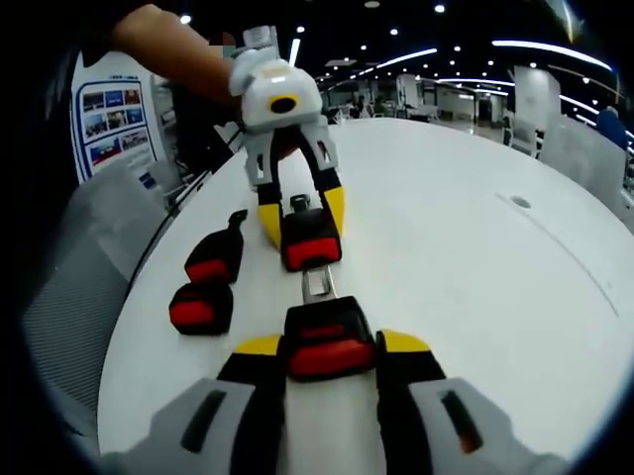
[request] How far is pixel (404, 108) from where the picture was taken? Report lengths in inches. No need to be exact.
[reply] About 174 inches
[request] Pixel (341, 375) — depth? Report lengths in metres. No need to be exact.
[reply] About 0.10 metres
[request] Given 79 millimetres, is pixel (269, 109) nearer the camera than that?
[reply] No
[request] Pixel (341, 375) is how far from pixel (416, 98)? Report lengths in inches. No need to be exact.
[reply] About 259 inches
